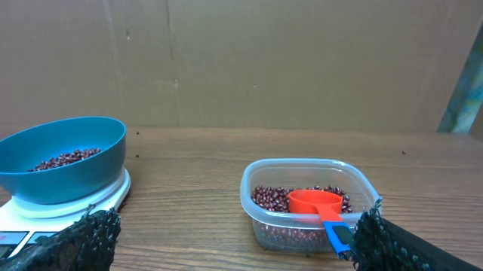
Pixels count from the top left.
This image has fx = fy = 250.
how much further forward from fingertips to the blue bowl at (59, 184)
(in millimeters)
164 millimeters
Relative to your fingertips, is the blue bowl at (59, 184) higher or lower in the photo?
Higher
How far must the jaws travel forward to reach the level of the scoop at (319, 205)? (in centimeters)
14.1 centimeters
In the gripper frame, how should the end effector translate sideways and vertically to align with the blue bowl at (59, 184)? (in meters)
Left by 0.216 meters, down by 0.104 meters
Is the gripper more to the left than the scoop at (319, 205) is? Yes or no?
Yes
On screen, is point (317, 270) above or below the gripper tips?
Below
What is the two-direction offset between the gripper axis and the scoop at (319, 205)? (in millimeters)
Right by 87 millimeters, down by 112 millimeters
